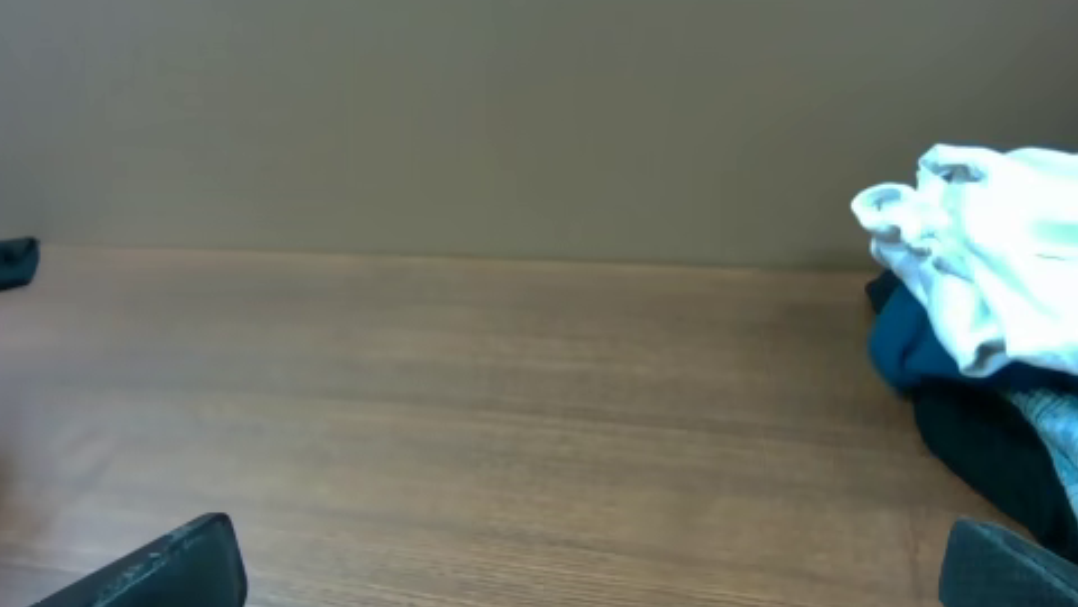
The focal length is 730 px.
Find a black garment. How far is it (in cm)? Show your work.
Pixel: (978, 432)
Endpoints: (921, 383), (1076, 523)
Apparent span = √((1076 - 921)² + (523 - 383)²) = 209 px
Physical span ≈ 10.9 cm
Depth = focal length × physical span / apparent span = 730 × 10.9 / 209 = 38.1 cm
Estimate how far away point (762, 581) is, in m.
0.322
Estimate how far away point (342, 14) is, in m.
0.586
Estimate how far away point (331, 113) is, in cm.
62.8
